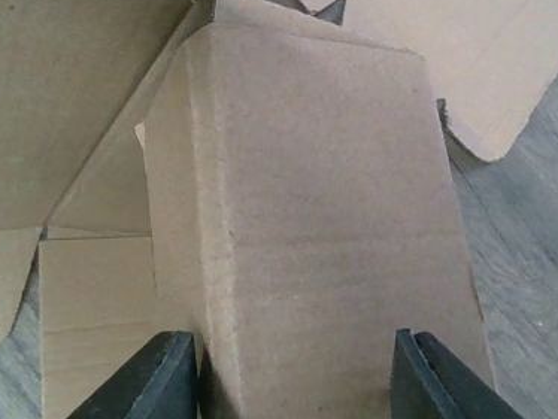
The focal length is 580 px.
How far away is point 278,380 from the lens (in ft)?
0.307

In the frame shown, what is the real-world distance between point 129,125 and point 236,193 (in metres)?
0.065

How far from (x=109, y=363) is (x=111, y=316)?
0.74 inches

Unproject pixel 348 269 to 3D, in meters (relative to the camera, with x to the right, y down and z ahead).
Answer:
(0.012, 0.010, 0.105)

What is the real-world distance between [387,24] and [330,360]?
0.303 m

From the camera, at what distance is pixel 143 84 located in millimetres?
130

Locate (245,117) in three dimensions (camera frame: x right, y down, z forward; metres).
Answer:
(-0.006, -0.016, 0.103)

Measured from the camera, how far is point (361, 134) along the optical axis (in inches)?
4.47

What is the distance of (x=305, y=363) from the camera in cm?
9.6

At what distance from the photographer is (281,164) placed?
0.339 ft

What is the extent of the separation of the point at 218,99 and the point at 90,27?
2.9 cm

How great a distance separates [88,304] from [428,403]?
20.4cm

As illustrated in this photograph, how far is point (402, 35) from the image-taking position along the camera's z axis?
362 millimetres

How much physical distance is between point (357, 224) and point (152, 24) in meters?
0.054

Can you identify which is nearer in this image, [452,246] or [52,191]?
[452,246]

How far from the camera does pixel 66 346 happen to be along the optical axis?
0.245 metres

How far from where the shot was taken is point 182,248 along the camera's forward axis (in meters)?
0.110

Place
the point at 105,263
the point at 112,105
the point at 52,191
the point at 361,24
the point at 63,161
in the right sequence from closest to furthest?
1. the point at 112,105
2. the point at 63,161
3. the point at 52,191
4. the point at 105,263
5. the point at 361,24

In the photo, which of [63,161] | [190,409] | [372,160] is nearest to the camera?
[190,409]

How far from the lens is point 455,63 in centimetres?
37.2

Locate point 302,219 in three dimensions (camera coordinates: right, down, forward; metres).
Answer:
(0.004, 0.002, 0.103)

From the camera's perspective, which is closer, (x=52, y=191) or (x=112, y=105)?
(x=112, y=105)

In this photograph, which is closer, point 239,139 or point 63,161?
point 239,139
